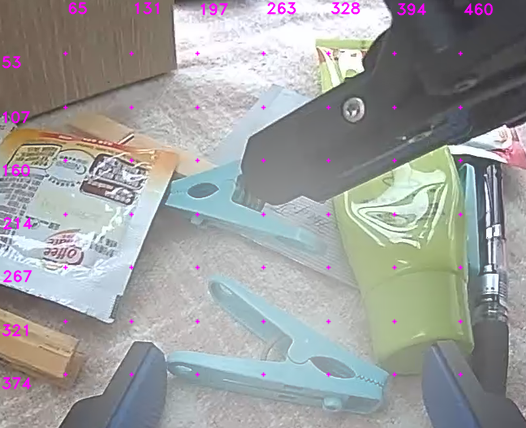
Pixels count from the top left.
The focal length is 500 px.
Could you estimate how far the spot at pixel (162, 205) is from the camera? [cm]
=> roughly 14.5 cm
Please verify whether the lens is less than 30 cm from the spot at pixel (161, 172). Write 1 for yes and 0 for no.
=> 1
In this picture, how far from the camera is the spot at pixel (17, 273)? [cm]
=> roughly 12.1 cm
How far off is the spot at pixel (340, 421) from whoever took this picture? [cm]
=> roughly 12.2 cm
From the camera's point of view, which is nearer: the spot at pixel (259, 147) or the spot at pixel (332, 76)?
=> the spot at pixel (259, 147)
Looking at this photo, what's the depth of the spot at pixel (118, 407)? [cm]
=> roughly 9.1 cm
